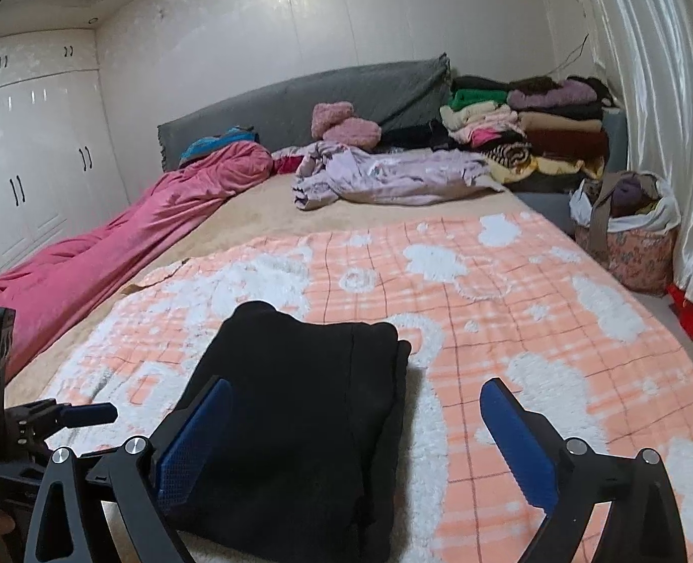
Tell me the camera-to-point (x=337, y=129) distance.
1611 millimetres.

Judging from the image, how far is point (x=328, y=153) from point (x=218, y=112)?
1411 millimetres.

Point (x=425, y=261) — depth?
486 millimetres.

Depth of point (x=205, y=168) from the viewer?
1323 millimetres.

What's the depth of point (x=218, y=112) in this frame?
1876 millimetres.

